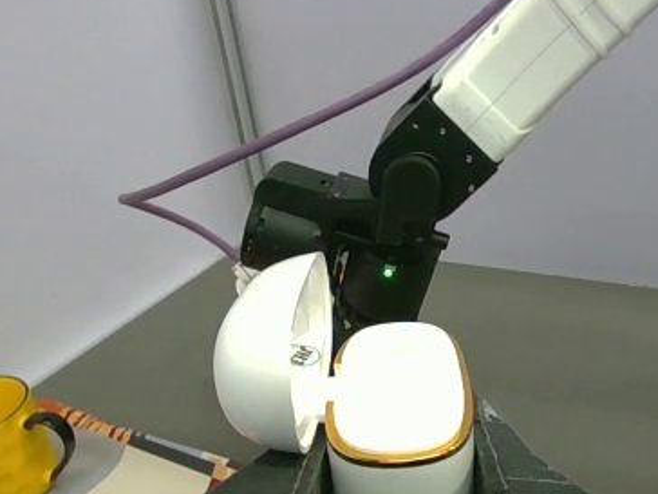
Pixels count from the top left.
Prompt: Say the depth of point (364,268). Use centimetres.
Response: 43.7 centimetres

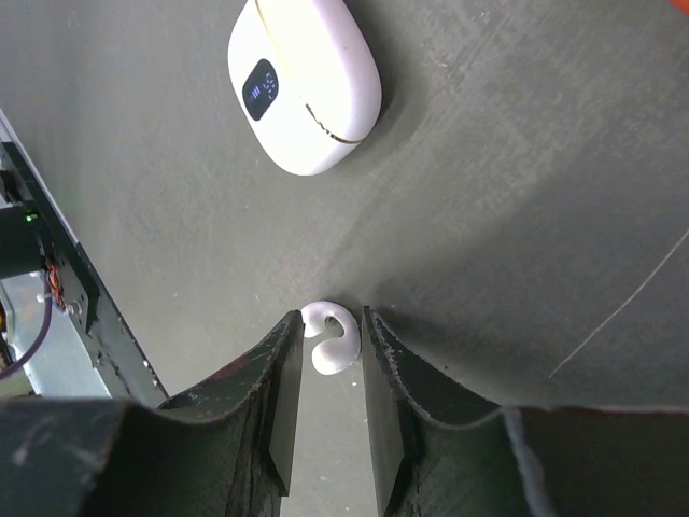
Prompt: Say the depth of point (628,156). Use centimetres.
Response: 8.8 centimetres

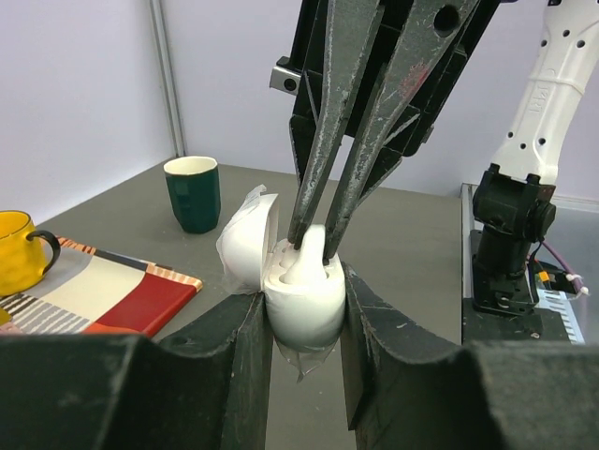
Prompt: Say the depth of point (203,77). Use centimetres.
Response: 88.1 centimetres

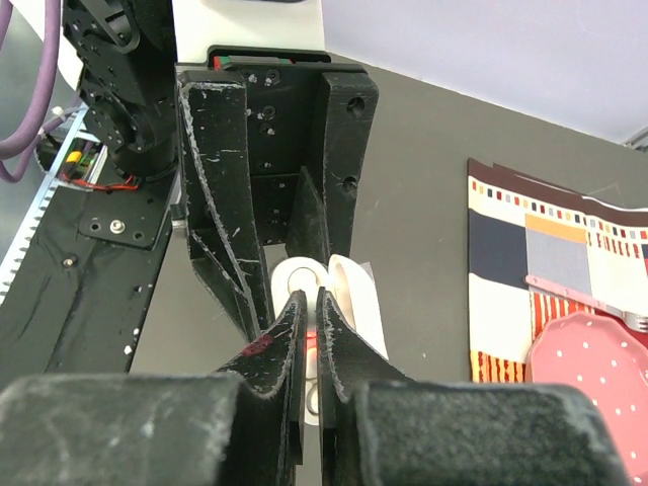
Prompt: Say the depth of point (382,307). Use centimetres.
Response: 43.5 centimetres

